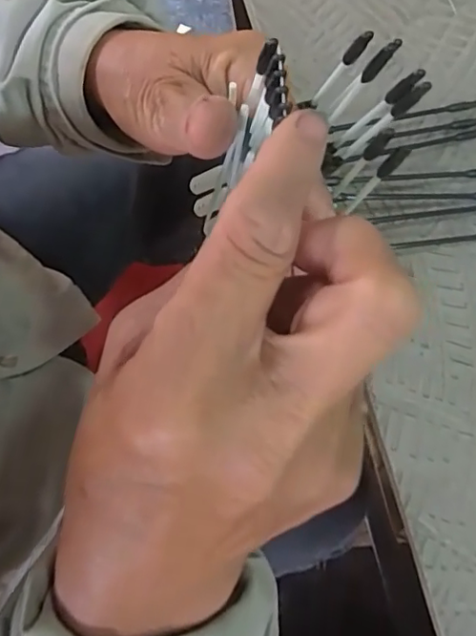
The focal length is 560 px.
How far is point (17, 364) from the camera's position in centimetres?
40.5

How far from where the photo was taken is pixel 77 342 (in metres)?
0.45

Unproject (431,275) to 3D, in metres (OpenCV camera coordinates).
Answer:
(0.100, -0.024, 0.279)

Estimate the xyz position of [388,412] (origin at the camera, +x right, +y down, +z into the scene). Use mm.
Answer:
(74, 40, 278)

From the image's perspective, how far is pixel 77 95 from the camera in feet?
0.74

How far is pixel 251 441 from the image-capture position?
12.4cm

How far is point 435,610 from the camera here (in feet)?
0.90

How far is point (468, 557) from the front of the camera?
10.73 inches

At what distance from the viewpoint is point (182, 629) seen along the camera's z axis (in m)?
0.19

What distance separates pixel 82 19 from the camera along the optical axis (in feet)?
0.73

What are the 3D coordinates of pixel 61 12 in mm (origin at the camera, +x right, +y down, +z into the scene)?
(-73, -129, 223)

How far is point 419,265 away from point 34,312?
0.912ft

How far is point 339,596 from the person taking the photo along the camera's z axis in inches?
40.17
